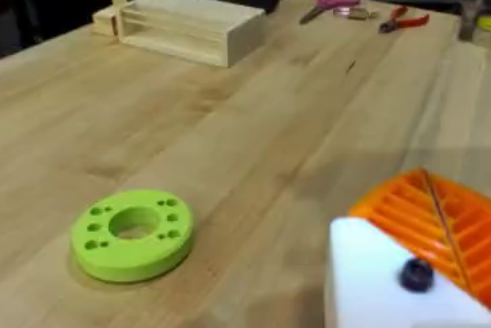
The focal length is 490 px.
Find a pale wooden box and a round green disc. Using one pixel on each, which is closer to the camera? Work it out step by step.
Pale wooden box: pixel (194, 27), depth ≈ 67.3 cm
Round green disc: pixel (131, 232), depth ≈ 38.9 cm
Comparison: 38.9 < 67.3
Closer: round green disc
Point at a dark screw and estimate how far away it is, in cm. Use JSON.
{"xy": [416, 272], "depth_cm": 11.2}
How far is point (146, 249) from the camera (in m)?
0.352
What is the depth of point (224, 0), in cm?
76.1
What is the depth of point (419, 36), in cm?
82.6
